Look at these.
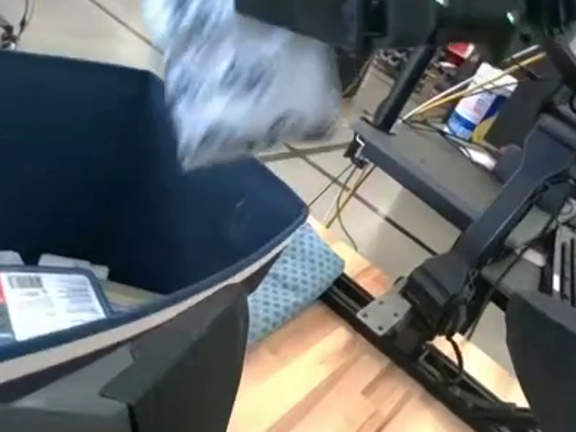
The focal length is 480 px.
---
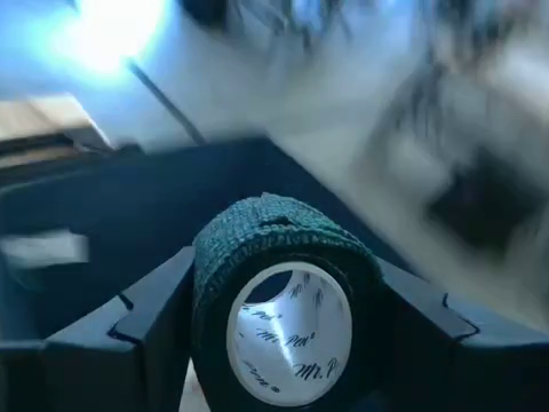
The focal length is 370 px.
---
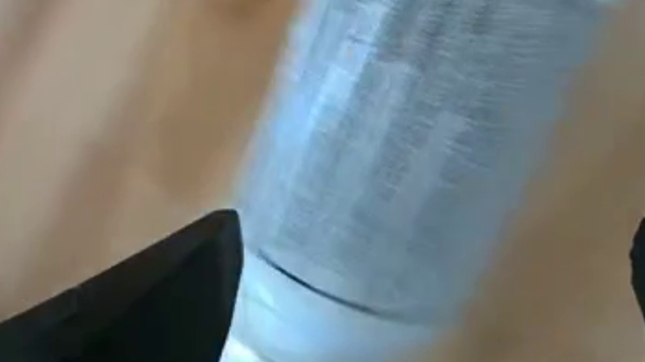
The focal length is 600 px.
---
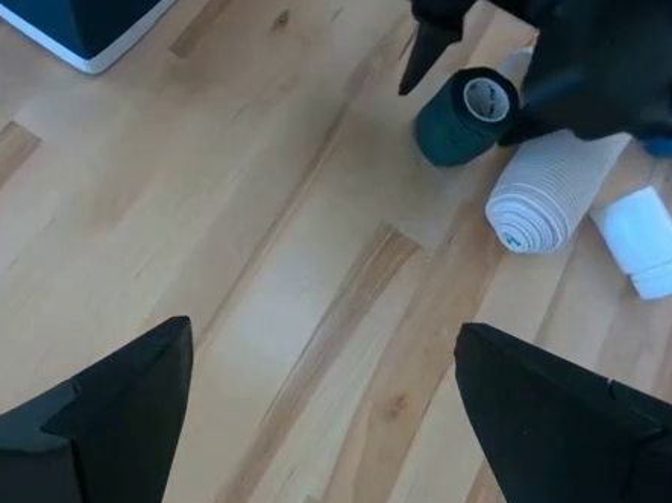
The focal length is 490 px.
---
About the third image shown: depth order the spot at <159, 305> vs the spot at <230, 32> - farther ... The spot at <230, 32>
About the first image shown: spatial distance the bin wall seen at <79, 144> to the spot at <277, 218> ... 0.238 meters
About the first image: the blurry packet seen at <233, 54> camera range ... 0.287 meters
